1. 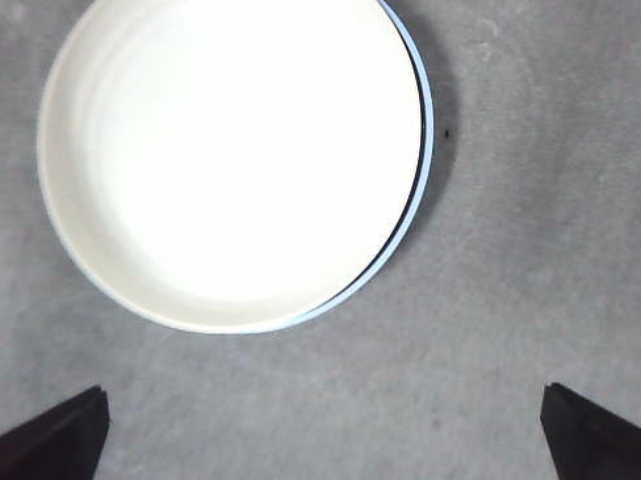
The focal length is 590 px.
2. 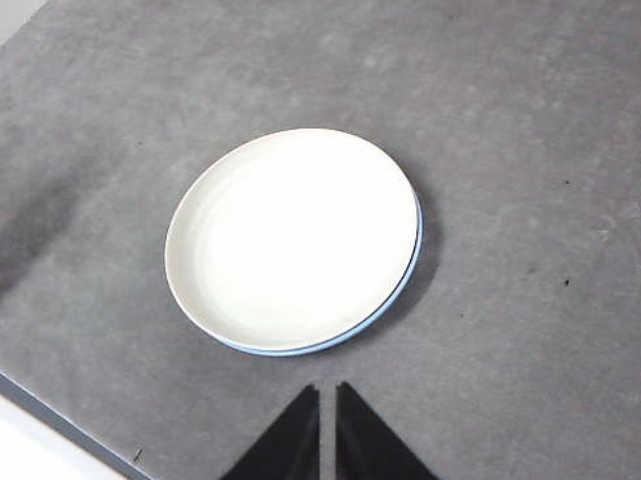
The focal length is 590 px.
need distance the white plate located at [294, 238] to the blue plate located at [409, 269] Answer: Looks like 10.7 cm.
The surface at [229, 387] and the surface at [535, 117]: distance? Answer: Around 33.1 cm, point to point.
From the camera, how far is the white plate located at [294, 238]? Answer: About 48.4 cm.
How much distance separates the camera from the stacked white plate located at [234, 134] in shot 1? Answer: It's about 33.5 cm away.
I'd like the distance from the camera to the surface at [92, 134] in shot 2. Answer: 64.4 cm, roughly.
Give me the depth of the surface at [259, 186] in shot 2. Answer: About 52.2 cm.
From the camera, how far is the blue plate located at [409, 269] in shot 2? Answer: Maybe 42.1 cm.
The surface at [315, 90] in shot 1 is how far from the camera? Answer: Around 32.7 cm.
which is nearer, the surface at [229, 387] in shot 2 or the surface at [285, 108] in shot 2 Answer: The nearer one is the surface at [229, 387] in shot 2.
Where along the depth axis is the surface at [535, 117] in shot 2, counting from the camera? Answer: Maybe 49.7 cm.
